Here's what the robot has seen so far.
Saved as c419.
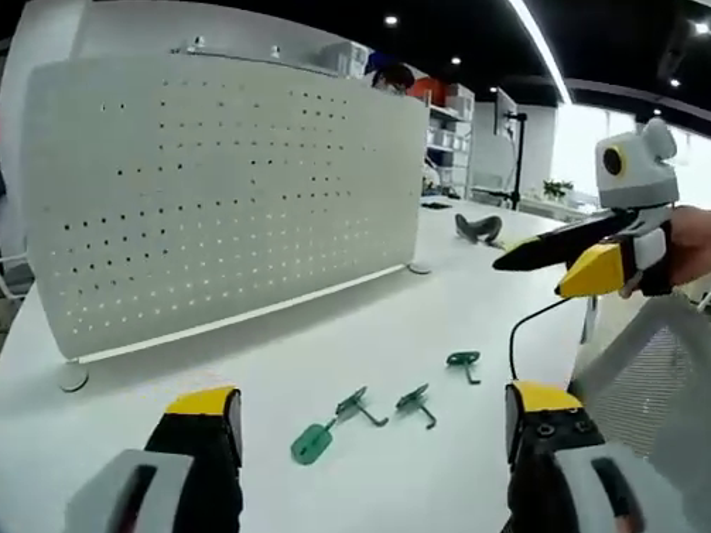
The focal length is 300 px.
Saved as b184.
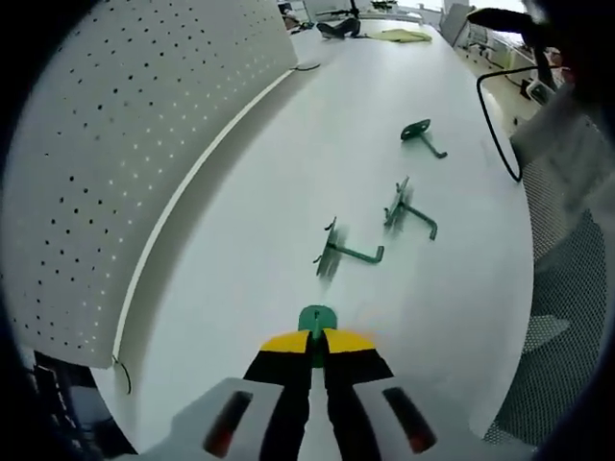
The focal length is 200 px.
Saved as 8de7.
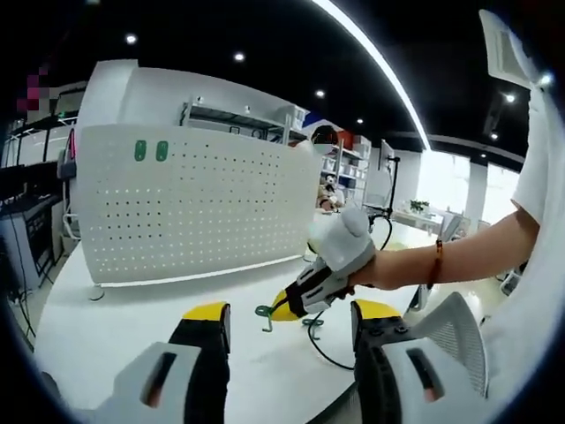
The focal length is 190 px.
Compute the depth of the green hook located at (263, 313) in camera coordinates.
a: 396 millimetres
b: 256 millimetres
b
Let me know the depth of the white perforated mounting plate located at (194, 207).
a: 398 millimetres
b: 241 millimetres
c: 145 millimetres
a
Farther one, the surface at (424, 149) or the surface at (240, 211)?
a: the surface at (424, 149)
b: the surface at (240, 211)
a
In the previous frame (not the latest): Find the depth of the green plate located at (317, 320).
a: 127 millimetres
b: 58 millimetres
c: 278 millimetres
a
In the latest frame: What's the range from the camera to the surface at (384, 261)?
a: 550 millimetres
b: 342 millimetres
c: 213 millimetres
c
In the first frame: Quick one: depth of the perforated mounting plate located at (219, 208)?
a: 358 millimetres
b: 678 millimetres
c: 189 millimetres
a
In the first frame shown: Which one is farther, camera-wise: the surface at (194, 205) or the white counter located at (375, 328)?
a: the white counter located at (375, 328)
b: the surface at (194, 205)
a
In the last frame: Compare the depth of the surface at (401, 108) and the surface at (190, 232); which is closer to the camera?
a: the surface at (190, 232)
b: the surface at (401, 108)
a
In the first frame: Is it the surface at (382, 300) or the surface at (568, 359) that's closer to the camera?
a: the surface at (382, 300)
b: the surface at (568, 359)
b
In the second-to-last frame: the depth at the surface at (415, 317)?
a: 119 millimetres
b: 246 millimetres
a
